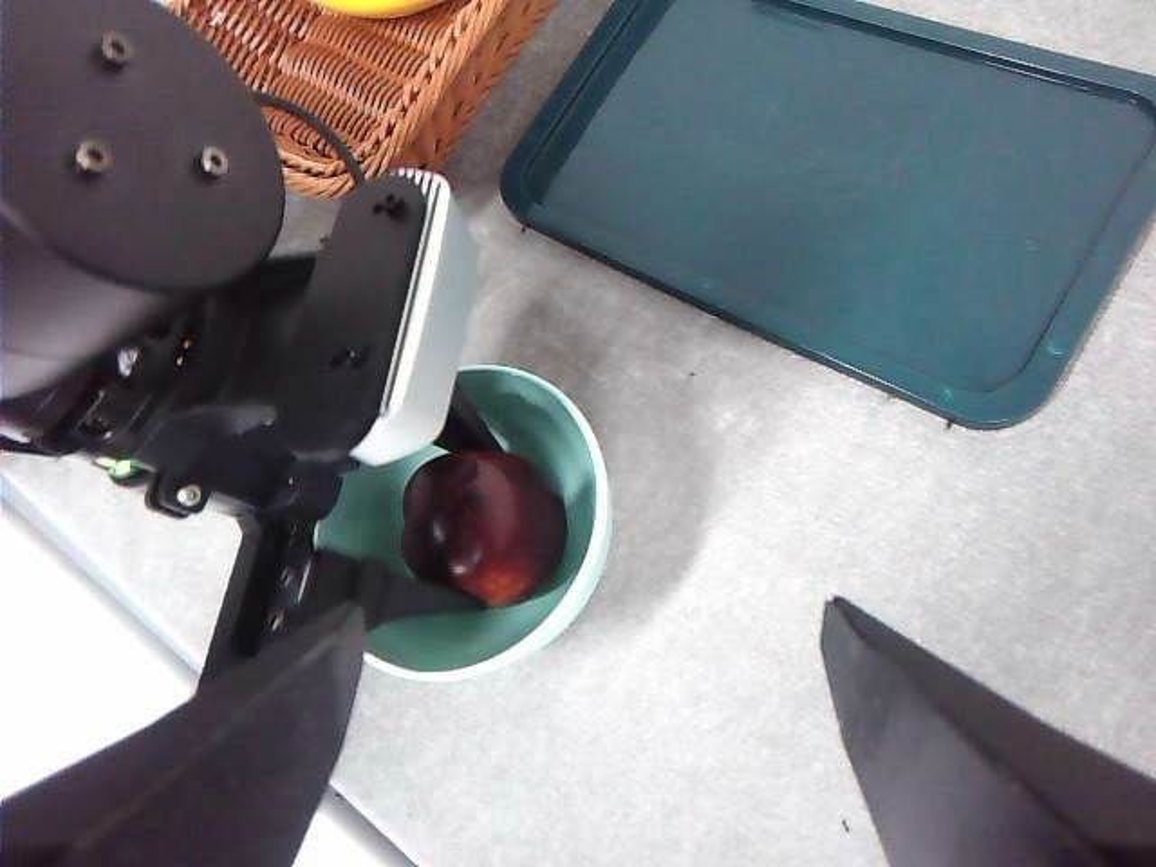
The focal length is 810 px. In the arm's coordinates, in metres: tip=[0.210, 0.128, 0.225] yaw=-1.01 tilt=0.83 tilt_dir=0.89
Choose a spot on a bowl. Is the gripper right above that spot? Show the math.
Bowl: pixel (575, 475)
Going straight down, the gripper lands at: (771, 718)
Offset right in the image ≈ -0.068 m
Offset up in the image ≈ 0.092 m
Image right, in the arm's axes = (cos(yaw), sin(yaw)) = (cos(-1.01), sin(-1.01)) = (0.532, -0.847)
Image up, in the arm's axes = (-sin(yaw), cos(yaw)) = (0.847, 0.532)
Move = offset right * image right + offset up * image up = -0.068 * (0.532, -0.847) + 0.092 * (0.847, 0.532) = (0.042, 0.107) m
Target = tip + move = (0.210, 0.128) + (0.042, 0.107) = (0.252, 0.235) m
Length of the move = sqrt(0.042^2 + 0.107^2) = 0.115 m
Lined up (within 0.02 m)? 0.115 >= 0.02, so no
